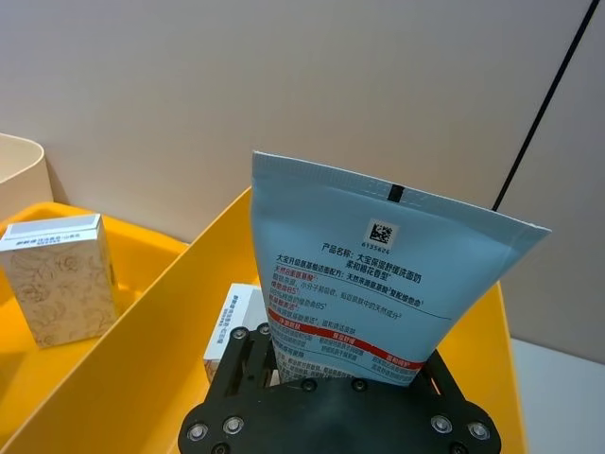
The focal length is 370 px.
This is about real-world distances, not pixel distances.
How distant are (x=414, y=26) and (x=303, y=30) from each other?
8.0 cm

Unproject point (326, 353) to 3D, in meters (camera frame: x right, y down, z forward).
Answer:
(0.007, 0.040, 0.119)

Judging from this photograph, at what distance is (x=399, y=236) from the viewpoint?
97 mm

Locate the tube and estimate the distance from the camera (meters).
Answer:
[378, 285], 0.105 meters

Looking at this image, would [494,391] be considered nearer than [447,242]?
No

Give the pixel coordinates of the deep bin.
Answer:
(143,359)

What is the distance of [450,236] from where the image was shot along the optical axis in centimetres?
9.6

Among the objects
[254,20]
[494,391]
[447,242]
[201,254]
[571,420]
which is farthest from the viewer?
[571,420]

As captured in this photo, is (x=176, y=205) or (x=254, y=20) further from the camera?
(x=176, y=205)

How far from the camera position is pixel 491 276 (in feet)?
0.330

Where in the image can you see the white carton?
[237, 323]

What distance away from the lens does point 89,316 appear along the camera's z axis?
29.6 centimetres

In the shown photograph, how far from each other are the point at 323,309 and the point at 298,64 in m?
0.235

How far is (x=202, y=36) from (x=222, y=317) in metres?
0.224

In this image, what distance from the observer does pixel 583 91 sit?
245 mm

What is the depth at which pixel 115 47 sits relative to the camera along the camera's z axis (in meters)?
0.327

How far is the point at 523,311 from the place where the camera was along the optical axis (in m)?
0.351

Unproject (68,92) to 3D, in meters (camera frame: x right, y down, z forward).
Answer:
(-0.236, -0.135, 0.368)

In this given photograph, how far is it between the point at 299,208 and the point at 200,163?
29.4 centimetres

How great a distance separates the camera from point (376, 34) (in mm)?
263
